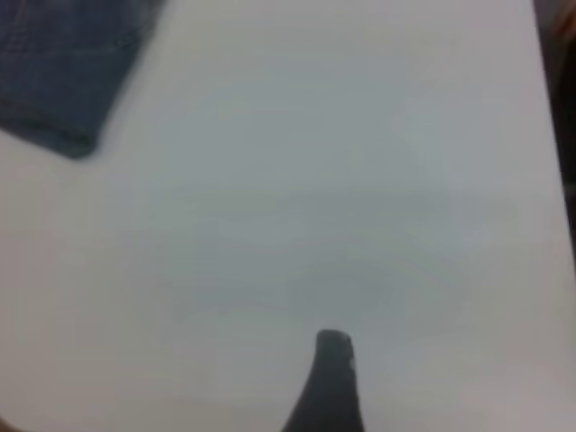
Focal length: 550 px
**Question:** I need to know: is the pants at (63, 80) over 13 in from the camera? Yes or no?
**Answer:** Yes.

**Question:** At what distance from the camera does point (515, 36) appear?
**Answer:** About 21 in.

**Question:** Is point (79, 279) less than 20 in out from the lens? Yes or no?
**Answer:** Yes.

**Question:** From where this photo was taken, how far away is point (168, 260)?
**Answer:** About 17 in.

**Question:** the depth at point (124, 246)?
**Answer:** About 18 in.

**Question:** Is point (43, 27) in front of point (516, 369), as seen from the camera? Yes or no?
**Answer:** No.

